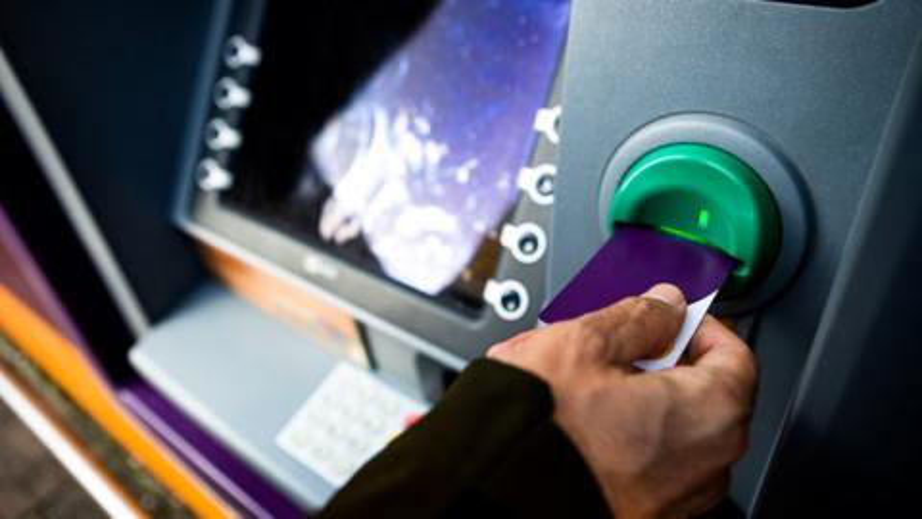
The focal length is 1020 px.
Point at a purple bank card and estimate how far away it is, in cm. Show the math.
Location: (642, 273)
Edge pixels: (542, 310), (732, 268)
Span in pixels = √((732 - 542)² + (310 - 268)²) = 195 px
Physical span ≈ 7.9 cm
Depth = focal length × physical span / span in pixels = 1020 × 7.9 / 195 = 41.3 cm
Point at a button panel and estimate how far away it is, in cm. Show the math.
Location: (346, 423)
Edge pixels: (291, 454), (400, 393)
Span in pixels = √((400 - 291)² + (454 - 393)²) = 125 px
Physical span ≈ 8.1 cm
Depth = focal length × physical span / span in pixels = 1020 × 8.1 / 125 = 66.1 cm
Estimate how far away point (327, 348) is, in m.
0.714
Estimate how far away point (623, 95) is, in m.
0.427
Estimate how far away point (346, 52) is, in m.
0.614
